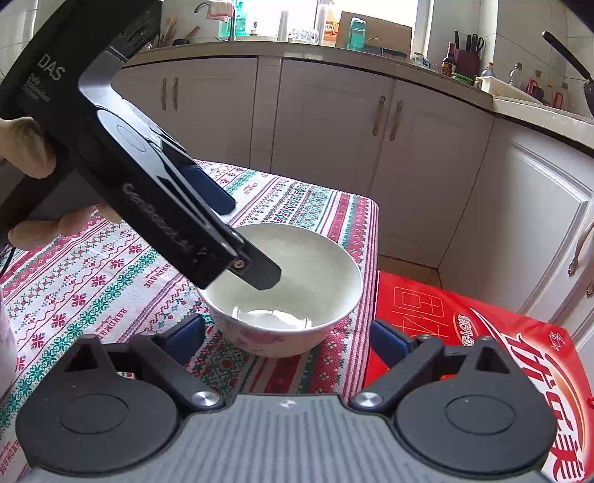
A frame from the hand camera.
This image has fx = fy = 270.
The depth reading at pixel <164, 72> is 0.850 m.
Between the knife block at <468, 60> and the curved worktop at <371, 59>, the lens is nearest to the curved worktop.
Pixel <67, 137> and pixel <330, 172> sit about 0.948 m from each other.
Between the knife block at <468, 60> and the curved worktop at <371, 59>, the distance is 0.659 m.
